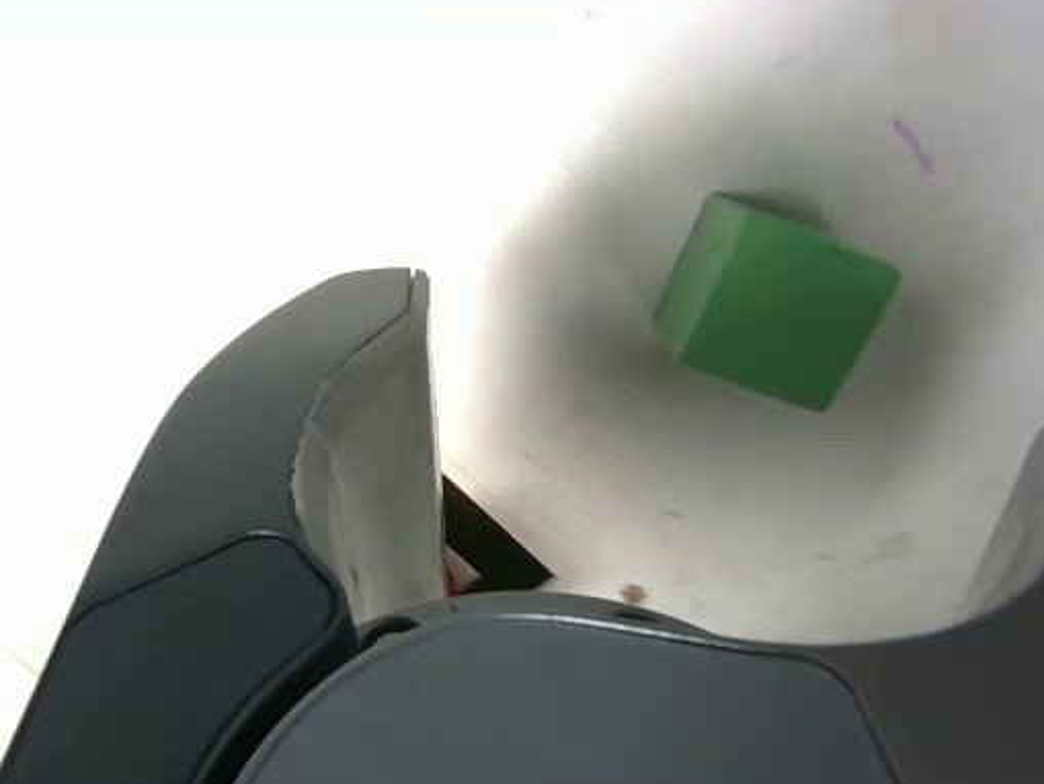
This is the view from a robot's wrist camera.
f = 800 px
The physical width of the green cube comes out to 52mm.
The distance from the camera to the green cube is 192mm.
